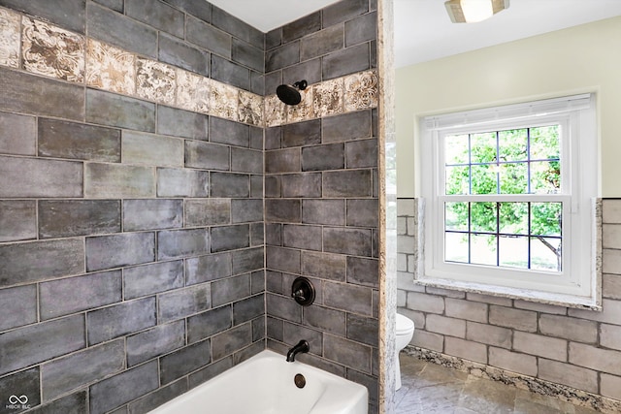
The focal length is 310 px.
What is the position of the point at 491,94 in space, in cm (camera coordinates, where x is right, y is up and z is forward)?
(137, 85, 238)

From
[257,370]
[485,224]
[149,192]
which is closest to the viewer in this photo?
[149,192]

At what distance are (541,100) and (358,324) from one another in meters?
2.08

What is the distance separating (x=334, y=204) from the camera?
5.34 feet

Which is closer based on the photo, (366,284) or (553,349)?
(366,284)

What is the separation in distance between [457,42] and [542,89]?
68cm

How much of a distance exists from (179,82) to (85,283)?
3.10ft

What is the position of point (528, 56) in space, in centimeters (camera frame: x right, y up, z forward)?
(155, 107, 224)

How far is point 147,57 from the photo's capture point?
1359mm

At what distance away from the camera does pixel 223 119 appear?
167 centimetres

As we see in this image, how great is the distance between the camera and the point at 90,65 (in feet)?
3.90

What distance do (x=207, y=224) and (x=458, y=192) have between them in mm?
2108

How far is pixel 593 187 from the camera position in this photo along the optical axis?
2.12m

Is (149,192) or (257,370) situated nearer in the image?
(149,192)

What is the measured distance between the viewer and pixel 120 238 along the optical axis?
1.27 m

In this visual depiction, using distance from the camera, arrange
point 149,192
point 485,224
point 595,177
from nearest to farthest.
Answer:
point 149,192, point 595,177, point 485,224

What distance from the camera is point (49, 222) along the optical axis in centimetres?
109

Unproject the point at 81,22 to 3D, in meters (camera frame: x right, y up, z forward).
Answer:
(-0.85, 0.68, 1.16)

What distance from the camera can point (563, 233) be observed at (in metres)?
2.24

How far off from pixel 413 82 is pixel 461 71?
1.23ft

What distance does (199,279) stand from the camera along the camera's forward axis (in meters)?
1.56

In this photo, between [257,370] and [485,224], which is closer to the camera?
[257,370]

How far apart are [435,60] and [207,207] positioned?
222 centimetres
